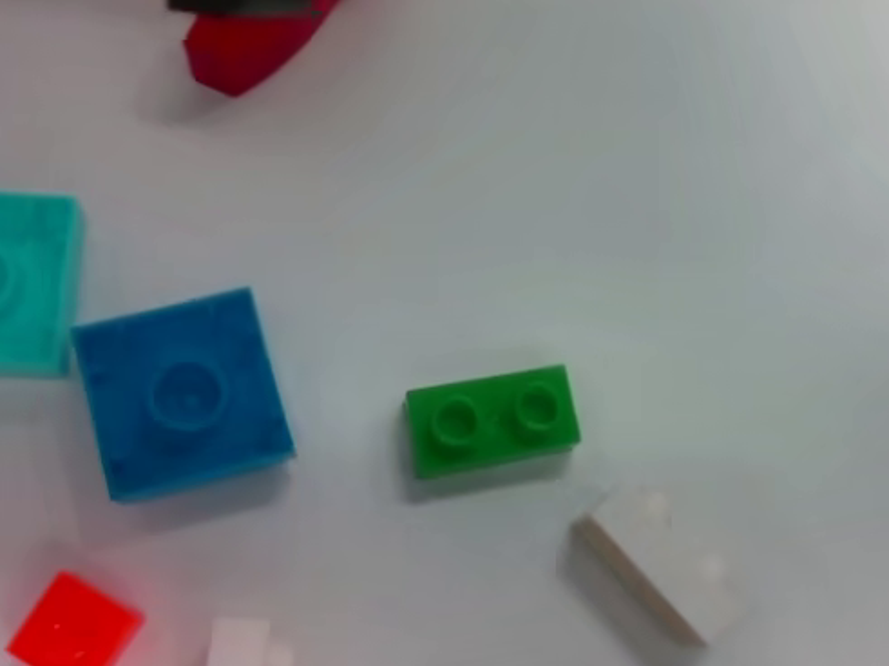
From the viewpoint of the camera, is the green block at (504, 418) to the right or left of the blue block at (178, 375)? right
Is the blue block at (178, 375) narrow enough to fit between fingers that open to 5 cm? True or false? true
